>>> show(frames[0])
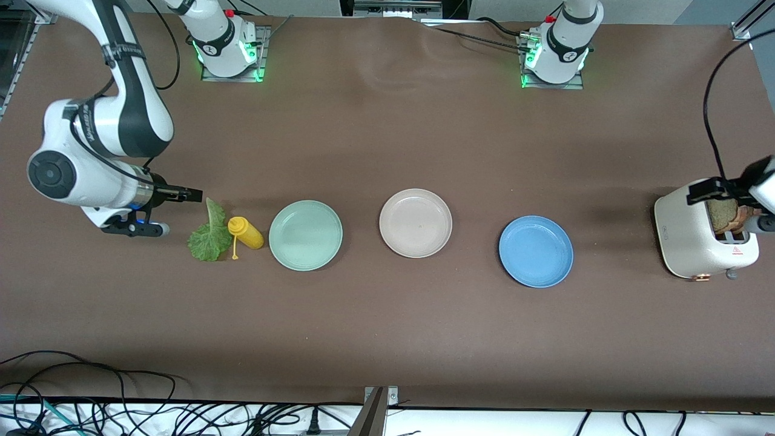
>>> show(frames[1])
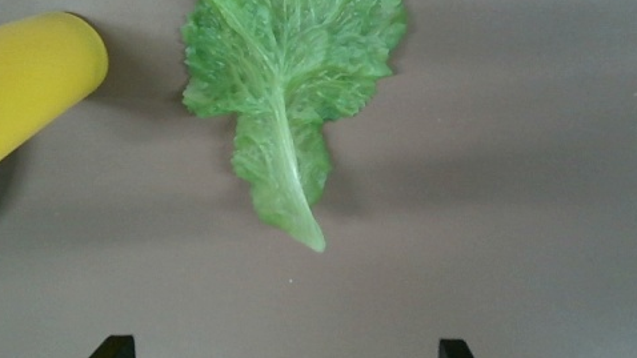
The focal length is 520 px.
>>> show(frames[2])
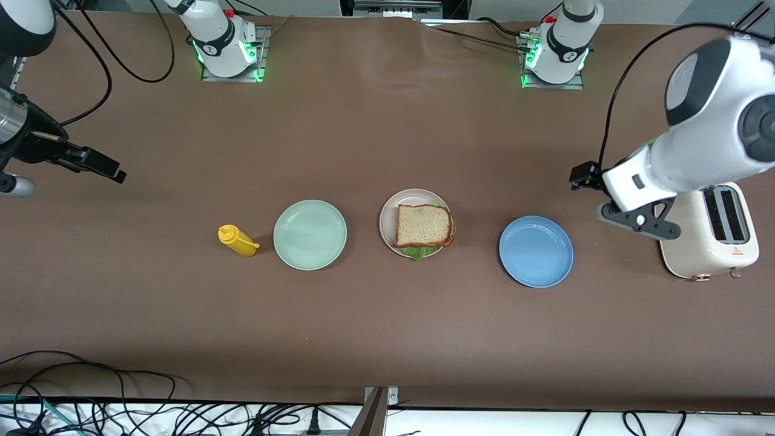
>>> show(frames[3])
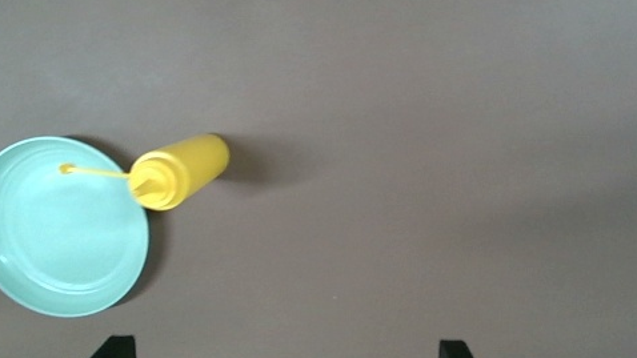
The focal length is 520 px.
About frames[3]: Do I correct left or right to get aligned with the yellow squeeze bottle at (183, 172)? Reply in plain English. Left, as far as I can tell.
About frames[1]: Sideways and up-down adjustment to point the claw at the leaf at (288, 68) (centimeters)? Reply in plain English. Roughly 0.7 cm to the left and 9.6 cm up.
